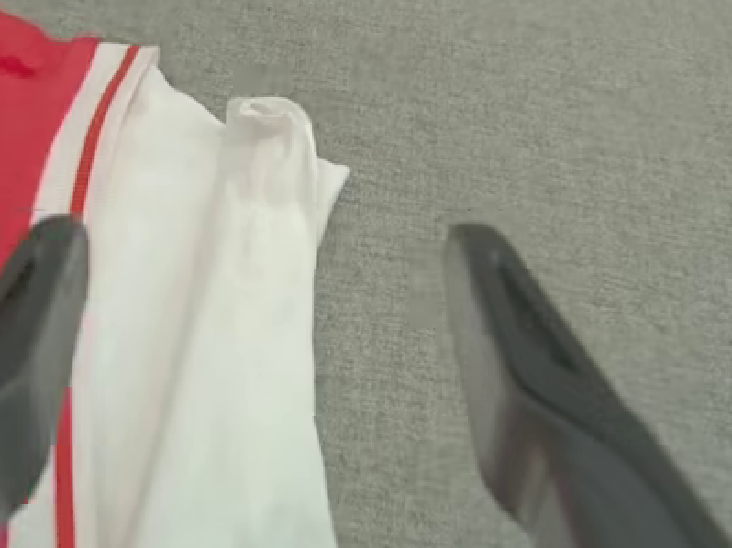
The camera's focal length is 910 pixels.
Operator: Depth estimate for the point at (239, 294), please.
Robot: About 7.9 inches.
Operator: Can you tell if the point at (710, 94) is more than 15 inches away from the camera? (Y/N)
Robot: N.
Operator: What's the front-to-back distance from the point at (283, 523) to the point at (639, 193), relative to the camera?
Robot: About 2.9 inches.
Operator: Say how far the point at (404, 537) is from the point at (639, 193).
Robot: About 4.7 inches.
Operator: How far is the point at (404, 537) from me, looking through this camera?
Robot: About 7.6 inches.
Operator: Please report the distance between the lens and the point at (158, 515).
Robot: About 7.0 inches.
